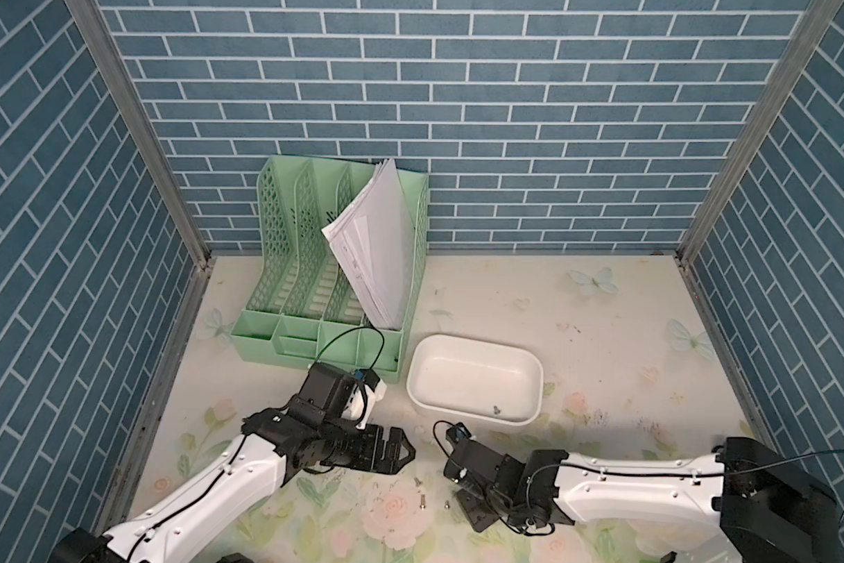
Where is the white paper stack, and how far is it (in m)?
(372, 240), 0.927 m
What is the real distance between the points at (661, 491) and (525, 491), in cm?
14.7
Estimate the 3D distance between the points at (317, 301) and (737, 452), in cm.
87.3
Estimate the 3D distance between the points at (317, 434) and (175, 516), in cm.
20.3
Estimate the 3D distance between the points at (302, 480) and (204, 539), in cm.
40.8
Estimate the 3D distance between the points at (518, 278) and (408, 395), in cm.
42.3
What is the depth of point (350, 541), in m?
0.83
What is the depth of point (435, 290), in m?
1.16
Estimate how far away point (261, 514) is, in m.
0.85
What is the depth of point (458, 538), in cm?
82.7
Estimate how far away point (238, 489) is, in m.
0.52
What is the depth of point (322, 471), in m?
0.71
